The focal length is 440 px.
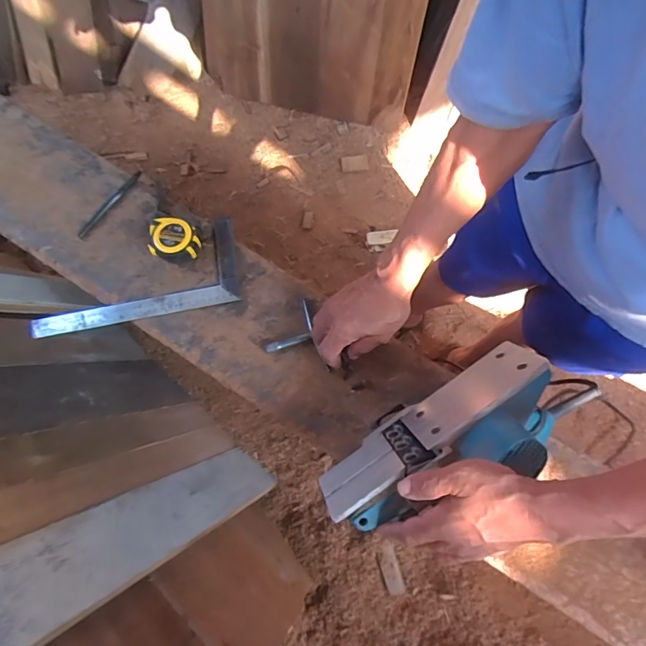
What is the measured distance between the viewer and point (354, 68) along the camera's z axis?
1.275m

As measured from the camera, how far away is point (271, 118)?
57.13 inches

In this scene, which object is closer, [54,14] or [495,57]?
[495,57]

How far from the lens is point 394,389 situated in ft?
1.936

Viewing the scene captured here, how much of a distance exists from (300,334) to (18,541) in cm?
42.9

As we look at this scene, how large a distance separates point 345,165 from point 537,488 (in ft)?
3.887

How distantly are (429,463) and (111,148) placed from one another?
1.390m

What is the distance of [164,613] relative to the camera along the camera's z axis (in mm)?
648

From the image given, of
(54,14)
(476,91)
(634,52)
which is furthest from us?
(54,14)

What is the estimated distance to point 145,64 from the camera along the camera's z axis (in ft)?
4.515

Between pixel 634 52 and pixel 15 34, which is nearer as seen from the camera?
pixel 634 52

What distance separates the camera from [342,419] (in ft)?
1.901

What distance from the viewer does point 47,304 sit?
38.09 inches

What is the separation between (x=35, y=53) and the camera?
1.408 meters

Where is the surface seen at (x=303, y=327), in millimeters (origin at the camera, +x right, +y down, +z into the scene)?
(-27, 6, 615)

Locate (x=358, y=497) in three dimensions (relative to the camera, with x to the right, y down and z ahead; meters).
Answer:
(0.037, 0.178, 0.453)

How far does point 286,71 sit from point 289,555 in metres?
1.336

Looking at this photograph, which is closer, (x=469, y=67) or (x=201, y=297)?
(x=469, y=67)

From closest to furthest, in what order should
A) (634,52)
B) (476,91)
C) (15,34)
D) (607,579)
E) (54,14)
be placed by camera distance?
1. (634,52)
2. (476,91)
3. (607,579)
4. (54,14)
5. (15,34)

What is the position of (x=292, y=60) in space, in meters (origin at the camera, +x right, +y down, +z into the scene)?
(-0.093, -0.790, 1.329)

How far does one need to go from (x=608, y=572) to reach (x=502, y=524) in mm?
264

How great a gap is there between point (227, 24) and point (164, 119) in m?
0.348

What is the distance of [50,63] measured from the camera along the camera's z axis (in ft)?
4.512
